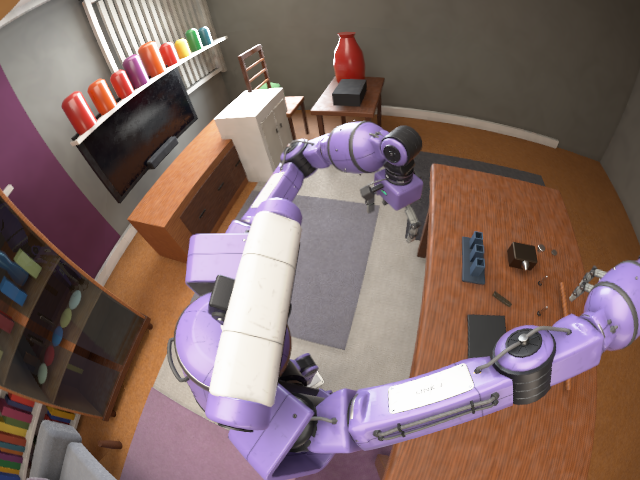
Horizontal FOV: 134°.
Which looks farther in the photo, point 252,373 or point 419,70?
point 419,70

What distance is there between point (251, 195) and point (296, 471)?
247.9 centimetres

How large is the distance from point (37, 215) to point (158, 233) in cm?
124.4

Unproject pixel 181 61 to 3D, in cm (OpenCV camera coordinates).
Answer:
(-144.9, -186.8, 217.7)

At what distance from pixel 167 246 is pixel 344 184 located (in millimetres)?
1683

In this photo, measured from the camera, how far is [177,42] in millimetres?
2074

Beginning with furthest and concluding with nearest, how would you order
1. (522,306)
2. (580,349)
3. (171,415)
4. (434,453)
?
1. (171,415)
2. (522,306)
3. (434,453)
4. (580,349)

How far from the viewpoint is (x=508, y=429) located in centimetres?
59.8

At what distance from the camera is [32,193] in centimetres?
134.7

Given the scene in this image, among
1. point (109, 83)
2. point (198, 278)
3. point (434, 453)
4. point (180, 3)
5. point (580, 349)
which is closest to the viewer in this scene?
point (580, 349)

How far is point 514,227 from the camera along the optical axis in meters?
1.06

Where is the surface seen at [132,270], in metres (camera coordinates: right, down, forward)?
(-1.870, 0.304, 2.272)

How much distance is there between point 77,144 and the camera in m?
1.44

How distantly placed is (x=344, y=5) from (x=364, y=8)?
0.749 feet

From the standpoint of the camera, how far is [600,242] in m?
1.72

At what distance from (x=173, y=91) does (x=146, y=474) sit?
11.217ft

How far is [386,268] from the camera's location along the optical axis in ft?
6.37

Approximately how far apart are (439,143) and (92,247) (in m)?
3.90

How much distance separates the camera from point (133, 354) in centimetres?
164.8

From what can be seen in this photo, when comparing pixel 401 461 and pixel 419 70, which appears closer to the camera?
pixel 401 461

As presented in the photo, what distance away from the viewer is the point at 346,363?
5.174ft

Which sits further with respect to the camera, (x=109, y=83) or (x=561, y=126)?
(x=561, y=126)

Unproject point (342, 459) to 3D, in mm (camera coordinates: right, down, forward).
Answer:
(129, 1257, 1209)
